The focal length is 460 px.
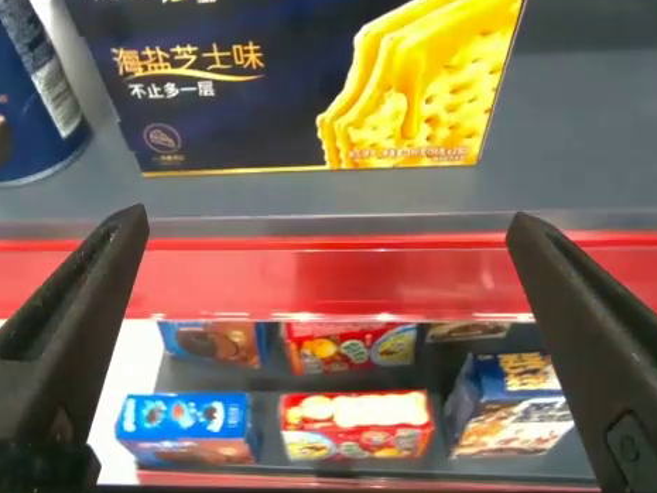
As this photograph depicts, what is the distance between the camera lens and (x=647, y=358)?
0.281ft

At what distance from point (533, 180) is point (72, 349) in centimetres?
19.7

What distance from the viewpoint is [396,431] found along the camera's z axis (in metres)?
0.458

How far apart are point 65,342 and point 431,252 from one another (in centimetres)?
14.6

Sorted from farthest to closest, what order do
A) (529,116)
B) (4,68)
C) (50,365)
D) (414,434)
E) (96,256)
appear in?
1. (414,434)
2. (529,116)
3. (4,68)
4. (96,256)
5. (50,365)

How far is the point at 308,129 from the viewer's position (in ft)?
0.648

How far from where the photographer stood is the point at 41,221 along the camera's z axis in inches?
7.63

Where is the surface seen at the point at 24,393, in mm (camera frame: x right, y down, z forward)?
(-47, 23, 67)

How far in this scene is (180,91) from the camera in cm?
18.1

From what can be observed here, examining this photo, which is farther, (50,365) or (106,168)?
(106,168)

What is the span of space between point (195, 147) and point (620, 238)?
0.181 metres

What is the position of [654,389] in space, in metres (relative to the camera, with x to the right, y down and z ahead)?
(0.052, 0.023, 0.078)

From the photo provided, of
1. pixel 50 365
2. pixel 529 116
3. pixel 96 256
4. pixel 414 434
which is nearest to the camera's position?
pixel 50 365

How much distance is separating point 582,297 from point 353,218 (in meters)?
0.109

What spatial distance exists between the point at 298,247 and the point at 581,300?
4.49 inches

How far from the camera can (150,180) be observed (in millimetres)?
213

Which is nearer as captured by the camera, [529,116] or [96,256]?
[96,256]

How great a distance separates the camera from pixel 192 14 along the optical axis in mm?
158

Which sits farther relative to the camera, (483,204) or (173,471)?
(173,471)

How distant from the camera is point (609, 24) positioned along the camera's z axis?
30.0cm

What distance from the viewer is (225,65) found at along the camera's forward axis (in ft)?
0.569

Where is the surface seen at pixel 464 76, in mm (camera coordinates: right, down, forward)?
(52, -65, 183)

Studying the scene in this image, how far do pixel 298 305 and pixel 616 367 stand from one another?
0.439ft
